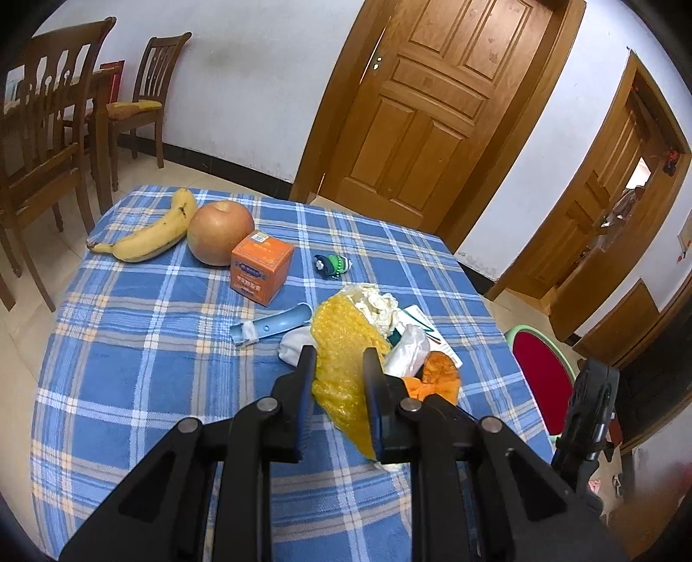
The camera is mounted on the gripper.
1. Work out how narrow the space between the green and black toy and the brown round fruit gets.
0.079 meters.
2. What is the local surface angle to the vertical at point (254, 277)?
2°.
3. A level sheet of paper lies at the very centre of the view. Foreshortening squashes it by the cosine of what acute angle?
50°.
